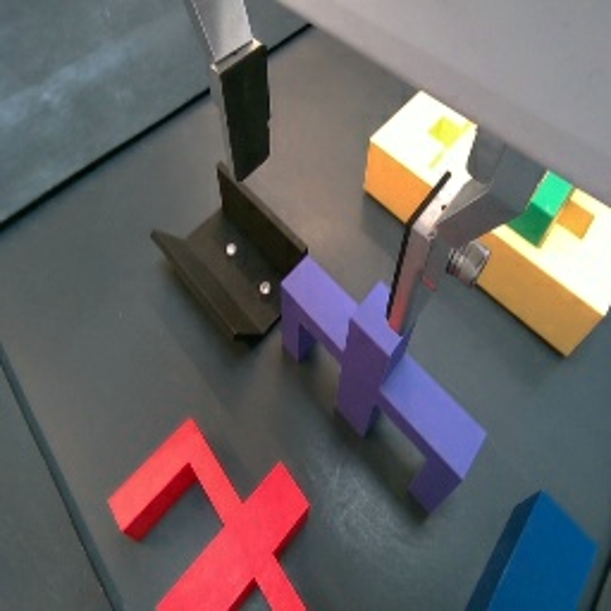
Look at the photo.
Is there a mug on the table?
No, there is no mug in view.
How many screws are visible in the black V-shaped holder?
There are two screws visible in it.
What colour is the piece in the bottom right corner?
Dark blue
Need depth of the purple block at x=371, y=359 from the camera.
Close to 23.2 cm.
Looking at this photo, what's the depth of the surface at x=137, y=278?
About 36.6 cm from the camera.
